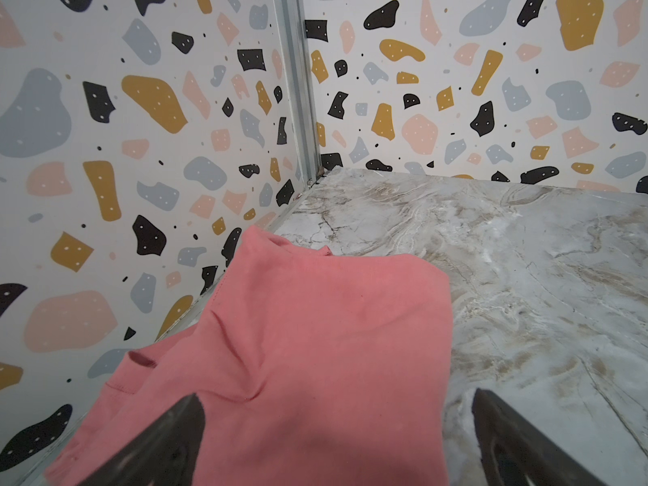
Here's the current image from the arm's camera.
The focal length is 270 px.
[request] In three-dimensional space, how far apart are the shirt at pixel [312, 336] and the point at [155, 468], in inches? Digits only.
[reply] 5.1
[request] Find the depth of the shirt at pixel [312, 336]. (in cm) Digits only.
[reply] 19.5
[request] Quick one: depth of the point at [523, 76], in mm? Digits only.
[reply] 358
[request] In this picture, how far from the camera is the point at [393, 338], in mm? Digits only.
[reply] 180
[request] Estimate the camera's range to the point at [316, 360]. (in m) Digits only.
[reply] 0.179
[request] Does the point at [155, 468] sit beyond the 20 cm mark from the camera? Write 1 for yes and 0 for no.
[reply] 0
